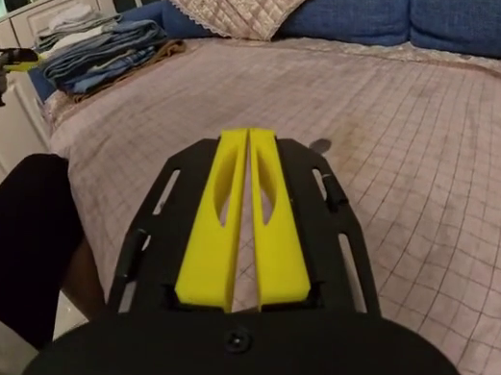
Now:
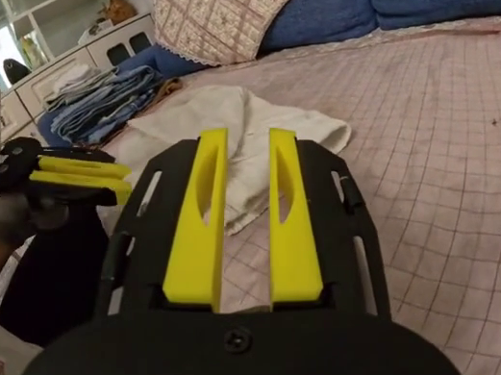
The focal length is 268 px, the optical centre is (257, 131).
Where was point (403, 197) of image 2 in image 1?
[434, 261]
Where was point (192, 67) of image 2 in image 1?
[200, 32]
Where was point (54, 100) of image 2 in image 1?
[47, 37]
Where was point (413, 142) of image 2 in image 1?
[448, 194]
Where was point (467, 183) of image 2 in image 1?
[499, 258]
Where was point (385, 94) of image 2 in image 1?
[418, 124]
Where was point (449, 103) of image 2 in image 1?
[487, 155]
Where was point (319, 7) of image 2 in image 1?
[354, 4]
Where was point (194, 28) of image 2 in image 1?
out of view
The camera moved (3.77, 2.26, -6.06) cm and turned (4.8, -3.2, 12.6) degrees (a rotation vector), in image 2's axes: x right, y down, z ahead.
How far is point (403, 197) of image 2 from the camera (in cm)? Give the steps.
In image 1: (434, 261)
Lens distortion: too large to triangulate
Depth ≈ 21.4 cm
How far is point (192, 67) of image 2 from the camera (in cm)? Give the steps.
In image 1: (200, 32)
Lens distortion: too large to triangulate
Depth ≈ 116.0 cm
